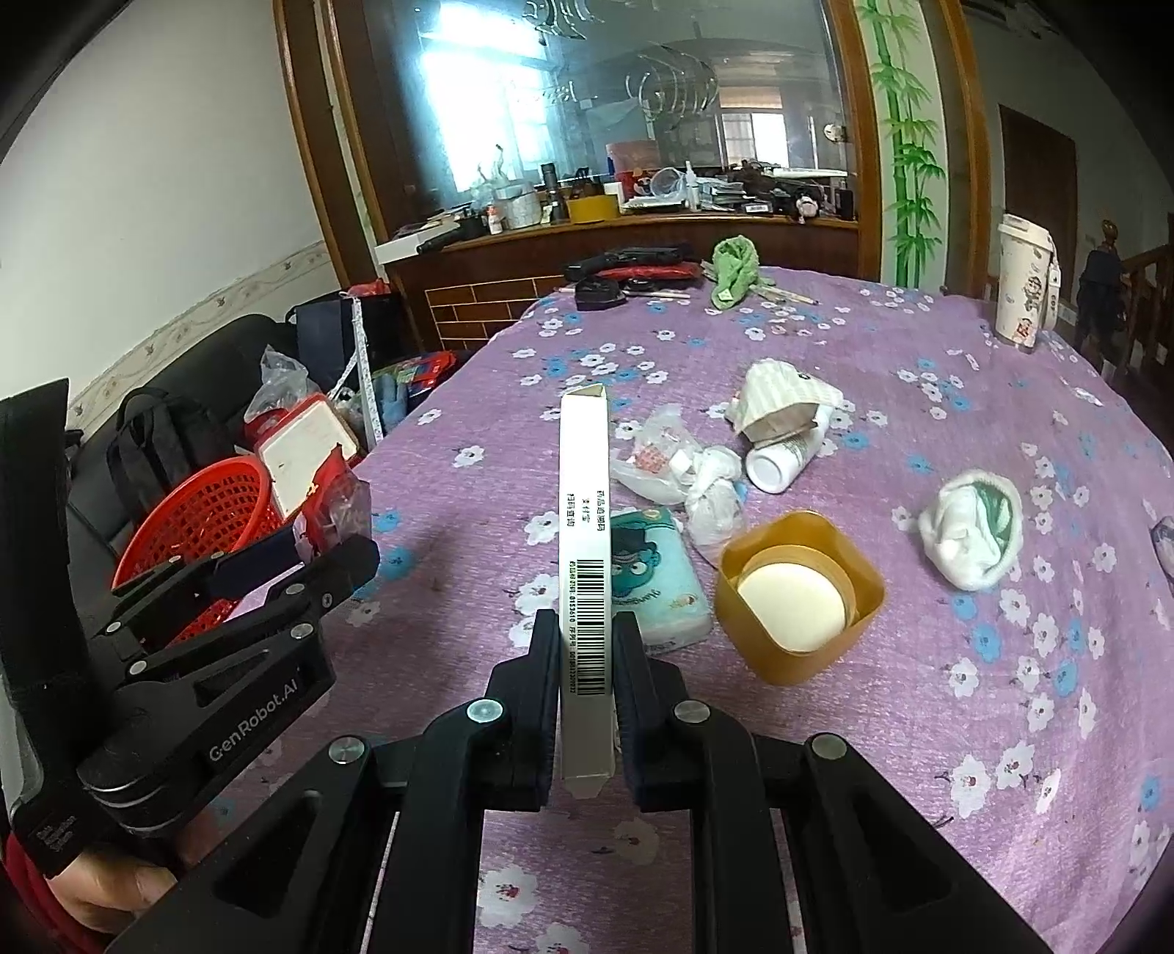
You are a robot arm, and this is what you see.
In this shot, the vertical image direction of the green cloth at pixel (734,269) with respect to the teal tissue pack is up.
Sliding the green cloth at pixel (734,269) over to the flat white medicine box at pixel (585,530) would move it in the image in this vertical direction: down.
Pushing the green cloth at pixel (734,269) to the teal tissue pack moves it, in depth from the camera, closer
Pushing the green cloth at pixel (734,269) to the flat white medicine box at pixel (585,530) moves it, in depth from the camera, closer
